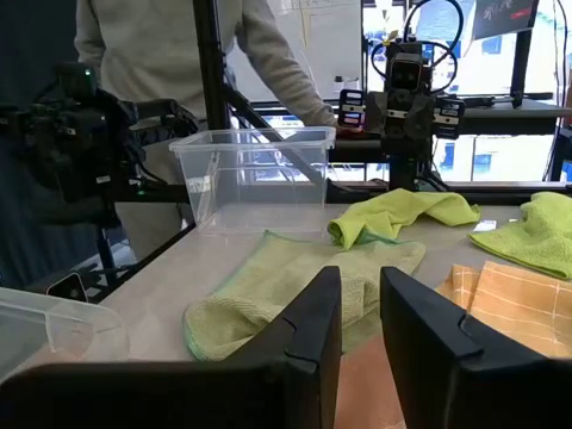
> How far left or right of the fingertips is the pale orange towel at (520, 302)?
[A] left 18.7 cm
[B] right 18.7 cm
[B] right 18.7 cm
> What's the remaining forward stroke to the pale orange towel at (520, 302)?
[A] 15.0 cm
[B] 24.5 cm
[B] 24.5 cm
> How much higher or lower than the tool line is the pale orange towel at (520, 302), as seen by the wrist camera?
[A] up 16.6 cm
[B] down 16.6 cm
[B] down 16.6 cm
